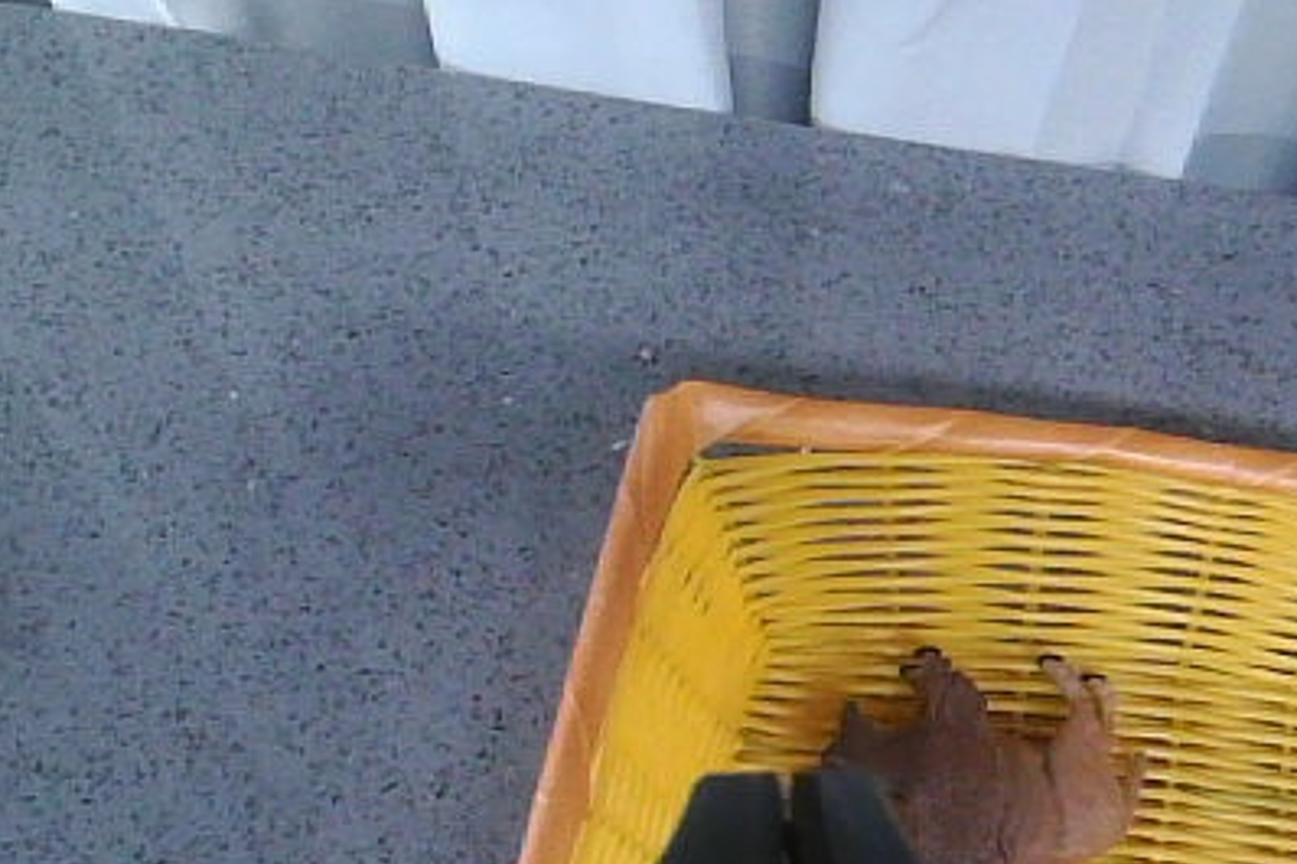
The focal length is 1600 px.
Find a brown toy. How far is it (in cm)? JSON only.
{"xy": [995, 806], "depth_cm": 40.0}
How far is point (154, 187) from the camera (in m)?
0.517
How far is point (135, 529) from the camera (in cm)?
46.1
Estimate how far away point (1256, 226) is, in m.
0.529
